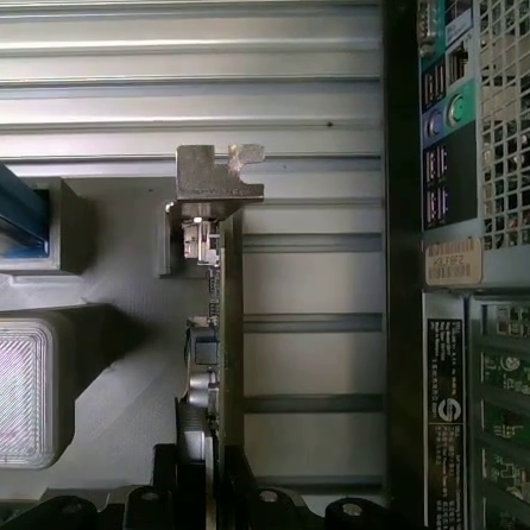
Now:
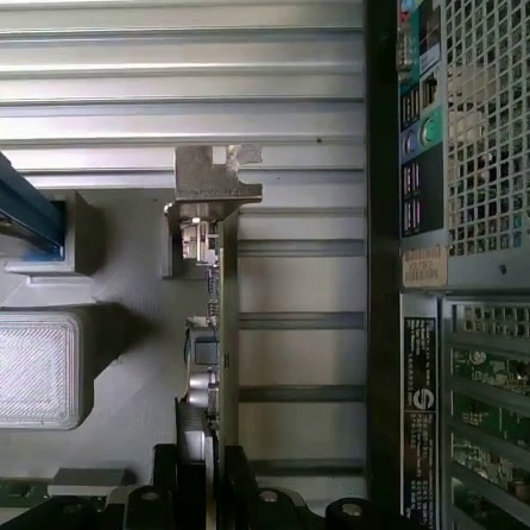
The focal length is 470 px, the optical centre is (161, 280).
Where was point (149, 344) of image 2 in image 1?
[145, 348]
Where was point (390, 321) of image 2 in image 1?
[411, 323]
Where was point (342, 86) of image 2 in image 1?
[356, 64]
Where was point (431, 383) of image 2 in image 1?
[458, 392]
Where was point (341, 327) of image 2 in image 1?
[357, 330]
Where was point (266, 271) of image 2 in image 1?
[273, 268]
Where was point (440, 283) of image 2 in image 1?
[472, 280]
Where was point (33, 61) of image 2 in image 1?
[16, 38]
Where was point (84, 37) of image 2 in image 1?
[72, 12]
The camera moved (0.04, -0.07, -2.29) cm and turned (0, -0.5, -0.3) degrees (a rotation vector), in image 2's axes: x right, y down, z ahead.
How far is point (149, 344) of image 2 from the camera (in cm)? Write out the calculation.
In image 1: (145, 348)
Lens distortion: small
Corrected for the turn = (145, 348) rotated by (0, 0.5, 0.3) degrees = (149, 348)
Disparity in y = 348 − 344 = 4 px, too small to triangulate
Estimated depth ≈ 24.0 cm
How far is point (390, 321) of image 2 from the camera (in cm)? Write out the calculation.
In image 1: (411, 323)
Lens distortion: small
Corrected for the turn = (411, 323) rotated by (0, 0.5, 0.3) degrees = (416, 325)
Disparity in x = 416 − 390 = 26 px
Pixels from centre = 416 − 161 = 255 px
Depth = (focal length × move right − pixels from centre × move ahead) / disparity = (470 × 0.04 − 255 × (-2.29)) / 26 = (18.8 − (-583.95)) / 26 = 602.75 / 26 = 23.2 cm
